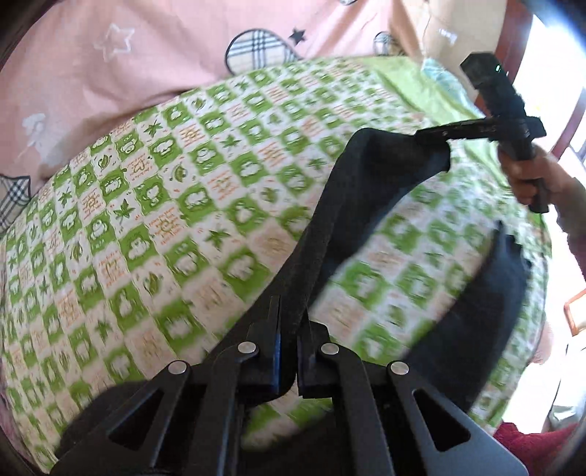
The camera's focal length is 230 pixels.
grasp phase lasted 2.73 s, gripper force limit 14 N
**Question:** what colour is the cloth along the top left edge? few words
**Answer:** pale pink

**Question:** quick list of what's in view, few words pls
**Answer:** checked bed cover, dark clothing, pink fabric, black gripper, a hand holding a black device

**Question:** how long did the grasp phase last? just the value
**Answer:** 2.73 s

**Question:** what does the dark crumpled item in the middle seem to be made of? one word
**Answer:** fabric

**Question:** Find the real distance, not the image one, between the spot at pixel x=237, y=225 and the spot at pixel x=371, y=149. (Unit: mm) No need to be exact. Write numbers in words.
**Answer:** One hundred seventy millimetres.

